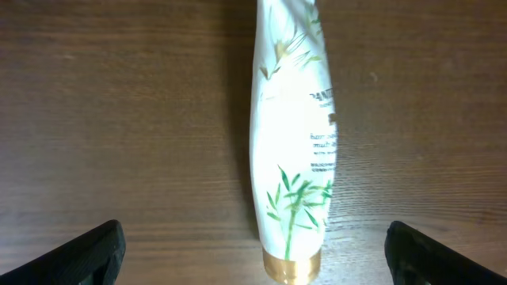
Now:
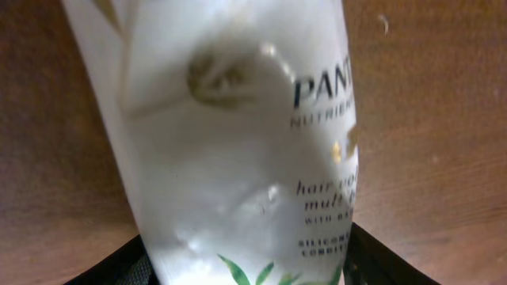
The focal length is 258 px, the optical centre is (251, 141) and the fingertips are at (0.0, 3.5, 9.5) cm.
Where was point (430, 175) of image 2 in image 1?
[418, 169]
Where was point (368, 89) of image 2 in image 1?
[367, 108]
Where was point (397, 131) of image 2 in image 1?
[387, 134]
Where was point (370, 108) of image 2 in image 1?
[369, 119]
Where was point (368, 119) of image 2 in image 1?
[368, 124]
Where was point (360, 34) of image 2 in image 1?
[361, 81]
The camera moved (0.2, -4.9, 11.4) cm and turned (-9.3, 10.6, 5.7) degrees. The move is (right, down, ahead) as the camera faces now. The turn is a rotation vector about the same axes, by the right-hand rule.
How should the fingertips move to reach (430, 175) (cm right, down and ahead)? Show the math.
Same point in image 1: (418, 169)
Lens distortion: small
Without the rotation = (418, 169) rotated by (9.3, -10.6, -5.7) degrees = (357, 113)
Shift in x = 357 − 430 = -73 px
Pixels from centre = 357 − 251 = 106 px
Depth = (focal length × move right − pixels from centre × move ahead) ÷ shift = (258 × 0.2 − 106 × 11.4) ÷ (-73) = (51.6 − 1208.4) ÷ (-73) = -1156.8 ÷ (-73) = 15.8 cm
Right of the camera ≈ 11.1 cm
Down from the camera ≈ 2.1 cm
Offset = (right, down, depth) − fingertips = (11.1, 2.1, 15.8) − (0.0, 3.5, 9.5) = (11.1, -1.4, 6.3) cm
Would closing now pinch that exact spot? no
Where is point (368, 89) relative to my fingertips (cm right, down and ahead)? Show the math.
Same point in image 1: (367, 108)
Lens distortion: small
Without the rotation = (367, 108) rotated by (9.3, -10.6, -5.7) degrees = (311, 59)
Shift in x = 311 − 368 = -57 px
Pixels from centre = 311 − 251 = 60 px
Depth = (focal length × move right − pixels from centre × move ahead) ÷ shift = (258 × 0.2 − 60 × 11.4) ÷ (-57) = (51.6 − 684) ÷ (-57) = -632.4 ÷ (-57) = 11.1 cm
Right of the camera = (x − centre x) × depth ÷ focal length = (368 − 251) × 11.1 ÷ 258 = 5.0 cm
Down from the camera = (y − centre y) × depth ÷ focal length = (89 − 141) × 11.1 ÷ 258 = -2.2 cm
Offset = (right, down, depth) − fingertips = (5.0, -2.2, 11.1) − (0.0, 3.5, 9.5) = (5.0, -5.7, 1.6) cm
Would closing now pinch that exact spot? no
